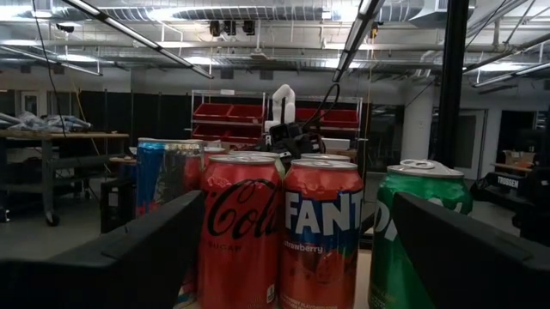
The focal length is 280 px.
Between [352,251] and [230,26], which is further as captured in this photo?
[230,26]

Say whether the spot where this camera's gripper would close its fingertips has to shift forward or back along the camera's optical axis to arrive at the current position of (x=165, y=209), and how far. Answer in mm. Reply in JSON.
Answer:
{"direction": "back", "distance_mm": 25}

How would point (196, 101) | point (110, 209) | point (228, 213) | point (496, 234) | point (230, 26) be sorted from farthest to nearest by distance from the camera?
point (196, 101) → point (230, 26) → point (110, 209) → point (228, 213) → point (496, 234)

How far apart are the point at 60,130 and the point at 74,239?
4.124ft

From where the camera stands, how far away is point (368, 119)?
477.2 centimetres

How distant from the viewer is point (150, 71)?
509.5 centimetres

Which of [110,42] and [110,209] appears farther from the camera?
[110,42]

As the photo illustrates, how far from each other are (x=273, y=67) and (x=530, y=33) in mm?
3655

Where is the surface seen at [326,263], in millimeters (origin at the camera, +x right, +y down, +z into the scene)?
(37, 79, 204)

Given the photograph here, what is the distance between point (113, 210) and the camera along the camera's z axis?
2.813m

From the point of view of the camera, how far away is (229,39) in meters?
4.370

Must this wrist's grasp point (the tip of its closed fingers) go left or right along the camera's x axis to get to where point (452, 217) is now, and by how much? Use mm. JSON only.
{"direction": "right", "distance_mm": 41}

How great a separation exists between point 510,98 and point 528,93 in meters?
0.305

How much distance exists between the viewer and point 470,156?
5.119 m

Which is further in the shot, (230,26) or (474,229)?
(230,26)

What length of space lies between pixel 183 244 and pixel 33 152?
4.106 m

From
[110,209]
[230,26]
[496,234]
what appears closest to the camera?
[496,234]

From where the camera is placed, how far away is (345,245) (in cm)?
20.8

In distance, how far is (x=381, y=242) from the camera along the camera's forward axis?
8.34 inches

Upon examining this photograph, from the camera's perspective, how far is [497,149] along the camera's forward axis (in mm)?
5047

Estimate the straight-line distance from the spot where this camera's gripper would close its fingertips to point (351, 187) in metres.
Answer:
0.110

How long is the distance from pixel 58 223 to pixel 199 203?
3706 millimetres

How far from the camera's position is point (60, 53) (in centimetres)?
478.3

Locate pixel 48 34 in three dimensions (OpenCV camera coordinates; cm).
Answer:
(-361.5, -193.5, 436.4)

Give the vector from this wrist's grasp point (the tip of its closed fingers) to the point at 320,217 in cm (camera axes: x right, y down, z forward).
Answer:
(2.1, 2.5, 9.1)

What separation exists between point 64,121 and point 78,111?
4.874ft

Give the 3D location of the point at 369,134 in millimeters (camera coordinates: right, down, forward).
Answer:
(1632, -394, 4874)
